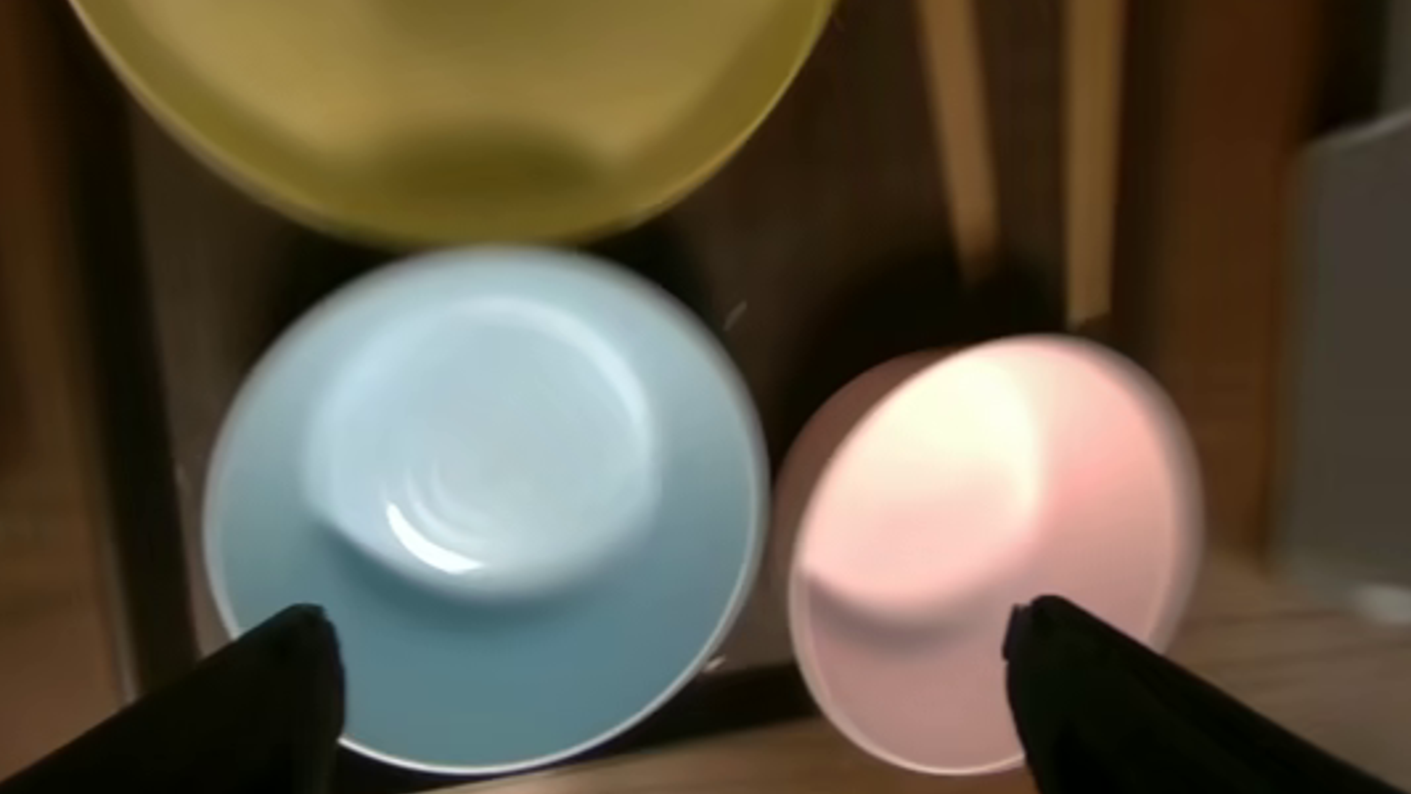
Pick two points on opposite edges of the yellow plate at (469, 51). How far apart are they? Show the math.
Real size ~ 15.9 cm
Opposite edges: (107, 54), (806, 54)
Apparent size = 806 - 107 = 699 px
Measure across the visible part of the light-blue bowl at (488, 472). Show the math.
Real size ~ 12.5 cm
Opposite edges: (300, 320), (681, 684)
Apparent size = sqrt((681 - 300)**2 + (684 - 320)**2) = 527 px
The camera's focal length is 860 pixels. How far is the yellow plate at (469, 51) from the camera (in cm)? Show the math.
Distance = focal length * real size / apparent size = 860 * 15.9 / 699 = 19.6 cm
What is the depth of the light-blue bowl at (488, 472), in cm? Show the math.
Distance = focal length * real size / apparent size = 860 * 12.5 / 527 = 20.4 cm
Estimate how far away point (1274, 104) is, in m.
0.287
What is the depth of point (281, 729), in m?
0.081
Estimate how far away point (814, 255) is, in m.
0.249
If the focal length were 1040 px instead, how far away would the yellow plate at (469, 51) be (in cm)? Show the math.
Distance = focal length * real size / apparent size = 1040 * 15.9 / 699 = 23.7 cm
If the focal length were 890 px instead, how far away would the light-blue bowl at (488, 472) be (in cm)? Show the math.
Distance = focal length * real size / apparent size = 890 * 12.5 / 527 = 21.1 cm
